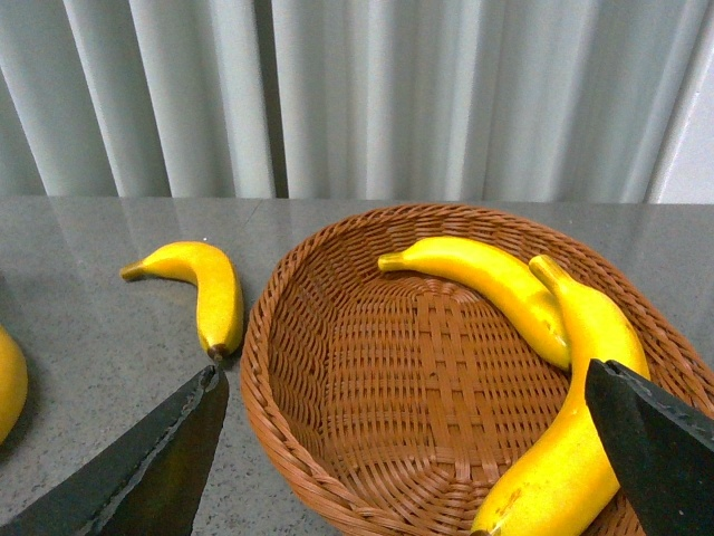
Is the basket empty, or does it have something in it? It has two bananas in it.
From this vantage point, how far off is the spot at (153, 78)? 57 centimetres
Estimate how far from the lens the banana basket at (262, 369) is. 24 centimetres
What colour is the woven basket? Reddish brown
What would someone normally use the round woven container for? It is normally used for holding or carrying things such as fruit.
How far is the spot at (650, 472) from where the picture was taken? 8 centimetres
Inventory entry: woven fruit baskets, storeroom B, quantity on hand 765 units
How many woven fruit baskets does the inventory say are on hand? The inventory lists 765 units on hand.
